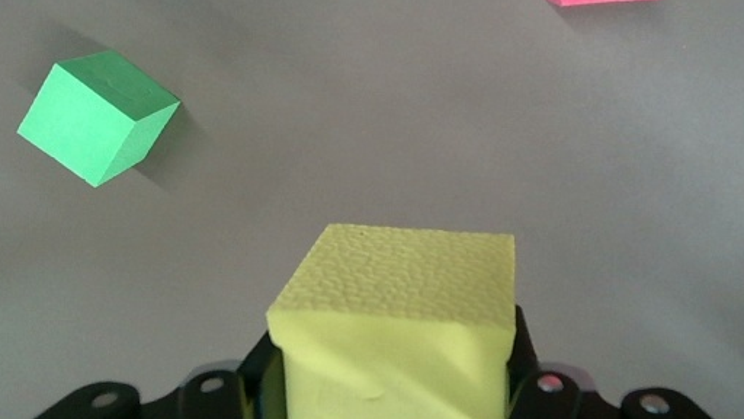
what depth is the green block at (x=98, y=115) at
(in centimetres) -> 36.3 cm
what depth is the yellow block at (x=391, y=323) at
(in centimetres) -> 12.6 cm
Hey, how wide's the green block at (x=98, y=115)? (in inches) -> 3.2 in
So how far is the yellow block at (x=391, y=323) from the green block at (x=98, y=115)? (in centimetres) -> 32.2 cm
